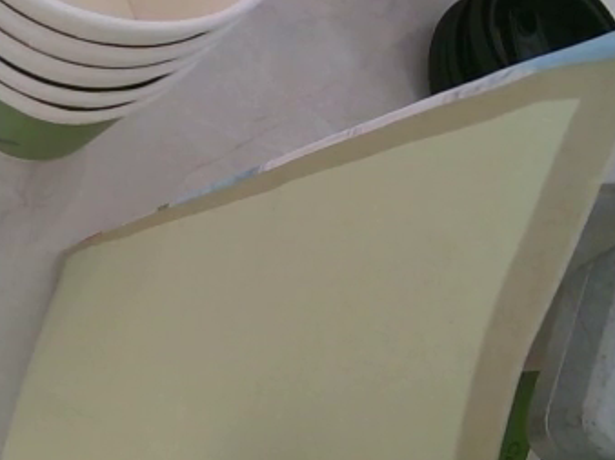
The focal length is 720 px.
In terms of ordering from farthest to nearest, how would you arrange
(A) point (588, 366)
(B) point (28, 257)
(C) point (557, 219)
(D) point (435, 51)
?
(D) point (435, 51)
(B) point (28, 257)
(A) point (588, 366)
(C) point (557, 219)

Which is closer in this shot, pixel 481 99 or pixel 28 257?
pixel 481 99

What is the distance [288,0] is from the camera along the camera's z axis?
1.219 feet

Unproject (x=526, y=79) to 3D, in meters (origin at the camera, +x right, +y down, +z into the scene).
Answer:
(0.021, -0.015, 0.074)

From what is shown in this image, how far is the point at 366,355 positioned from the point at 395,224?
0.60 inches

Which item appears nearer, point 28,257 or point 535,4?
point 28,257

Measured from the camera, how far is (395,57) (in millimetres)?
398

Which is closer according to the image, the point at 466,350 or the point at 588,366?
the point at 466,350

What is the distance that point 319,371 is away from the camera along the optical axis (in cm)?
8.5

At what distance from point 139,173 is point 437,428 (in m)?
0.273

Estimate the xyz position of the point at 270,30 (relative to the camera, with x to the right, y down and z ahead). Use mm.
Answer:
(-20, -100, 364)

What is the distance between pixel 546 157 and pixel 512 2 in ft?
1.099

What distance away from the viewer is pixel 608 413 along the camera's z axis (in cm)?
11.2

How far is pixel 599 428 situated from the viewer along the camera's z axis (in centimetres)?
11.2

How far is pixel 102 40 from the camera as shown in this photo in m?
0.154

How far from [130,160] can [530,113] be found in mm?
268

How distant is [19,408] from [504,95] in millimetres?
251

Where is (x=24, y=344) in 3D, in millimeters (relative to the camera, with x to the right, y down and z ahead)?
(-118, 48, 284)

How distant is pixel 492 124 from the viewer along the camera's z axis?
0.076m

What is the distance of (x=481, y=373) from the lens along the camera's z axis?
0.064m

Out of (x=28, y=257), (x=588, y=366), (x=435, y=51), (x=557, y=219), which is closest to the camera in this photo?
(x=557, y=219)

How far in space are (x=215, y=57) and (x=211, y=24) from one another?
196 millimetres

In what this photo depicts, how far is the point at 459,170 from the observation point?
3.03 inches
